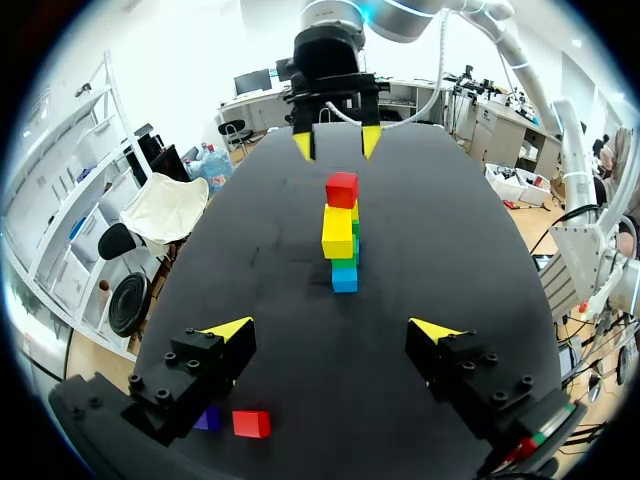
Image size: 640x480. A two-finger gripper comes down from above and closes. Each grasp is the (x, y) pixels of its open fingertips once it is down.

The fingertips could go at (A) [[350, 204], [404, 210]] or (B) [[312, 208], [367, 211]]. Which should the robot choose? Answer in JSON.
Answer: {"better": "B", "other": "finger_hits_object"}

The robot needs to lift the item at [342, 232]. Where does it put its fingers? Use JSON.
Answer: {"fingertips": [[316, 210], [362, 211]]}

